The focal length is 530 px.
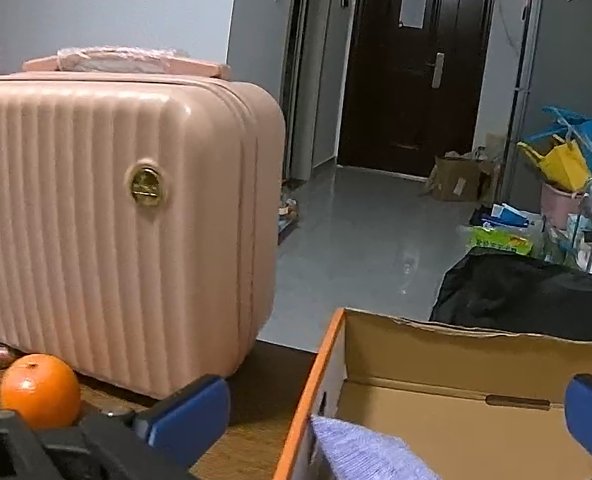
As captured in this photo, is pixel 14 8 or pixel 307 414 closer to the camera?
pixel 307 414

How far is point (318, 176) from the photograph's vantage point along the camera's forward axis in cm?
425.2

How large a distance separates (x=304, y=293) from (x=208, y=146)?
2.031 m

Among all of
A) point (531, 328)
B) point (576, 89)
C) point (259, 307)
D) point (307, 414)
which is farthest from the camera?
point (576, 89)

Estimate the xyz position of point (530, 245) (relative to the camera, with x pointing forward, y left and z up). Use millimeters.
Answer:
(2376, -1125, -25)

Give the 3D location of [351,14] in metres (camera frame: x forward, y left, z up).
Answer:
(4.315, -0.419, 1.972)

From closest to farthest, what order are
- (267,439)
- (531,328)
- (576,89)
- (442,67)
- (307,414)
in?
(307,414) → (267,439) → (531,328) → (576,89) → (442,67)

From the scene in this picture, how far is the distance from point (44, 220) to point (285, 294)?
1.951 m

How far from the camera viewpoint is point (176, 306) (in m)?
0.345

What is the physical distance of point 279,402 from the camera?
41.2 cm

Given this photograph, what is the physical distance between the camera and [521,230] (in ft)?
8.147

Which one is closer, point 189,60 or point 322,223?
point 189,60

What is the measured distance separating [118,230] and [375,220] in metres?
3.091

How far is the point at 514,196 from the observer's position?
275.7 centimetres

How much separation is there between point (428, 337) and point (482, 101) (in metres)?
4.279

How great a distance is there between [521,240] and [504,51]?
7.802ft

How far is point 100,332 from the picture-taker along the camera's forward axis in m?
0.375

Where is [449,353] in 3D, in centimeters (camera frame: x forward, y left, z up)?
(41.2, -12.4, -9.3)

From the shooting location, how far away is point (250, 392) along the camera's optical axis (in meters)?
0.424

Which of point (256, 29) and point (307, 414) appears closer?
point (307, 414)

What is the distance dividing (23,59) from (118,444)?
3.523 metres

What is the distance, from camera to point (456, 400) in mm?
420

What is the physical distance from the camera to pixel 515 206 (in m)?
2.786
